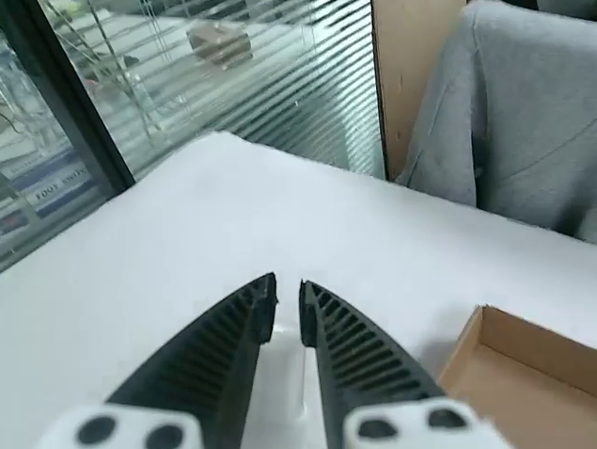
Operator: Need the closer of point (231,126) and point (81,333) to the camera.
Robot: point (81,333)
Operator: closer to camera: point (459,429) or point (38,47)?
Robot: point (459,429)
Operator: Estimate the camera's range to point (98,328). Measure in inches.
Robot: approx. 17.4 in
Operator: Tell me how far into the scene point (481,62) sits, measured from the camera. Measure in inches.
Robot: approx. 16.1 in
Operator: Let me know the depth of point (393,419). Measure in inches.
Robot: approx. 2.9 in
